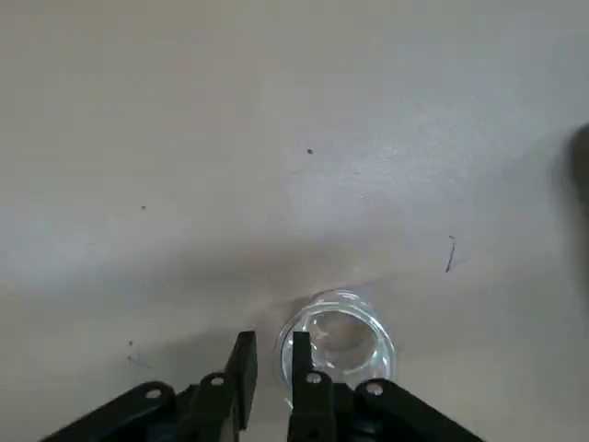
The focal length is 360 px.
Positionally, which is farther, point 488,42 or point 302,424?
point 488,42

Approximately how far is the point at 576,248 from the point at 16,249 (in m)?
0.322

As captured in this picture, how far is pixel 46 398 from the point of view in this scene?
214 millimetres

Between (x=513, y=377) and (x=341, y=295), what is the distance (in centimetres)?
10.5

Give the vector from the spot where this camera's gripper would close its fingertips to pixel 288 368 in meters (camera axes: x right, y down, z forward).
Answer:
(0.004, 0.029, 0.047)

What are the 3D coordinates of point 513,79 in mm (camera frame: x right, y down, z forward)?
(119, -78, 193)

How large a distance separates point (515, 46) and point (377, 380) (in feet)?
0.630

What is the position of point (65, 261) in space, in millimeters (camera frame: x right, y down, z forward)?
(-138, 23, 212)

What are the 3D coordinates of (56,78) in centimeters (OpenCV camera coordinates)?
(-14.2, -8.5, 21.0)

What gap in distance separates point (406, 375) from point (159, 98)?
0.695 ft

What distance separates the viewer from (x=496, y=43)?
193 mm

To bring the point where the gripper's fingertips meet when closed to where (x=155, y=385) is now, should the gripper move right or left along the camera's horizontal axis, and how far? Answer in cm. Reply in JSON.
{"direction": "left", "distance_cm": 3.4}

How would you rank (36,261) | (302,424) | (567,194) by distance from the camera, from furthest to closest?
(36,261) > (567,194) > (302,424)

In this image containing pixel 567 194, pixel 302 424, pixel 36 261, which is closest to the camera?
pixel 302 424

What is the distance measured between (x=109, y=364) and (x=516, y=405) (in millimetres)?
234

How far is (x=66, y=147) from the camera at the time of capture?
0.690ft

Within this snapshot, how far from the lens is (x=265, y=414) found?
0.205 m

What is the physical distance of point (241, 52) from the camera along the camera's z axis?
0.202 m

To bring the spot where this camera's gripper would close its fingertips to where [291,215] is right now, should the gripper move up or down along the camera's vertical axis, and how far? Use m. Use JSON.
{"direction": "up", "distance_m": 0.059}

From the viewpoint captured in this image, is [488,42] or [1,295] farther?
[1,295]

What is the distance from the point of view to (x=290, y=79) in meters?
0.201

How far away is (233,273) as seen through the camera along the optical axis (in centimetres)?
20.5

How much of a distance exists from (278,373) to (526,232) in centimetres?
15.9

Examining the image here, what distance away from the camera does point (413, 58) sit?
19.6cm

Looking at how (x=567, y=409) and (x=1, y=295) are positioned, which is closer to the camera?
(x=567, y=409)

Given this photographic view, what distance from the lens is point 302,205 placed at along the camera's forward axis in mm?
202

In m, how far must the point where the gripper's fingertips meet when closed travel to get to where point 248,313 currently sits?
0.053
